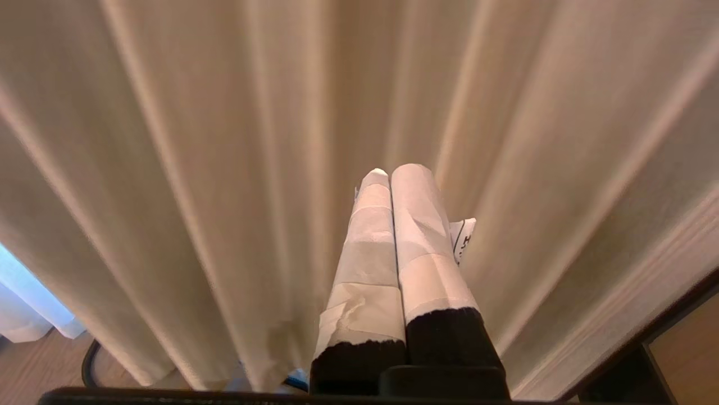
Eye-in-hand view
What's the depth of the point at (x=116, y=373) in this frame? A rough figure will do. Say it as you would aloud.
Ninety-nine centimetres
